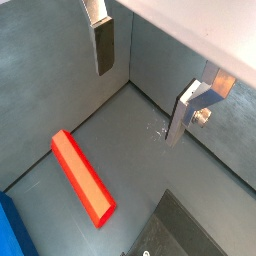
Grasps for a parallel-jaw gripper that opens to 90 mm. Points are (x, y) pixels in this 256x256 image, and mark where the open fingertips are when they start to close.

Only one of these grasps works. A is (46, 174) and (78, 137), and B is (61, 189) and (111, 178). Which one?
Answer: B

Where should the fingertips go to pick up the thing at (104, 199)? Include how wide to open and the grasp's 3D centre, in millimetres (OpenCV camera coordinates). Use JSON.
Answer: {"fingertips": [[67, 191], [95, 162]], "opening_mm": 63, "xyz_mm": [-80, 66, 290]}

